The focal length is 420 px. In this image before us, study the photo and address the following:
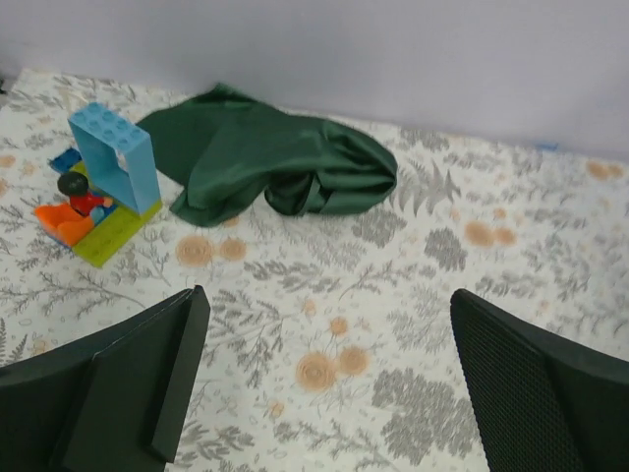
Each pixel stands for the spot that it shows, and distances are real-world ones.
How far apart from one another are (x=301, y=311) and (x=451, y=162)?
0.327m

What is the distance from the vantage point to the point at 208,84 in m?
0.565

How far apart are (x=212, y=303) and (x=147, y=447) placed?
0.339 metres

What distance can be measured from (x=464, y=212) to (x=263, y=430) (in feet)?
1.222

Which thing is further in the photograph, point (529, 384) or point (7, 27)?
point (7, 27)

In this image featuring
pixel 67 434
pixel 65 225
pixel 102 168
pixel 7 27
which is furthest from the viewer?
pixel 7 27

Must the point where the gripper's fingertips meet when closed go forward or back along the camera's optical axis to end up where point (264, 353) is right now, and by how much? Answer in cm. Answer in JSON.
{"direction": "forward", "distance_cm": 27.0}

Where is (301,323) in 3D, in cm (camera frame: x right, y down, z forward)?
(-1.3, 9.1, 44.2)

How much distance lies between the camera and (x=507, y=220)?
0.573 metres

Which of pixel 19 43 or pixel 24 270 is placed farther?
pixel 19 43

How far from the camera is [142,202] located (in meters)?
0.442

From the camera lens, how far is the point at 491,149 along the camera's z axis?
0.644 metres

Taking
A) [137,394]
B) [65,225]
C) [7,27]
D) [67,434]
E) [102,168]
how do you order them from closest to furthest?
[67,434] < [137,394] < [65,225] < [102,168] < [7,27]

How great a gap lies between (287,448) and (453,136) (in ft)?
1.628

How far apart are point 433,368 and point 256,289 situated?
20.7 cm

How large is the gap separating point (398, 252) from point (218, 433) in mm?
279

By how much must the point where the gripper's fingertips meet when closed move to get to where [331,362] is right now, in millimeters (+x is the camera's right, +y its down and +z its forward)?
(14, 108, 277)

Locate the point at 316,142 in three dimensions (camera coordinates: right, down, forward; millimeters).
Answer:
(3, -103, 465)

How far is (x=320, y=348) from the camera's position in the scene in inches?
16.99

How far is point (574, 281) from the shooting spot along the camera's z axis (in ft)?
1.770

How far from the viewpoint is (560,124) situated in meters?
0.632

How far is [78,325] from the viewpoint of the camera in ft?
1.316

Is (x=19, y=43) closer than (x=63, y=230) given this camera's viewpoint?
No

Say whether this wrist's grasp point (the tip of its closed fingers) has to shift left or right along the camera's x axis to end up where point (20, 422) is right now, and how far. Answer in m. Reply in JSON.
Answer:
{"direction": "left", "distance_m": 0.047}

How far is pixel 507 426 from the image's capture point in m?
0.098

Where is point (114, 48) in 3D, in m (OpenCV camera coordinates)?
(-0.241, -0.226, 0.520)

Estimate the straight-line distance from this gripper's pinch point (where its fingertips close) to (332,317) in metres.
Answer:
0.311
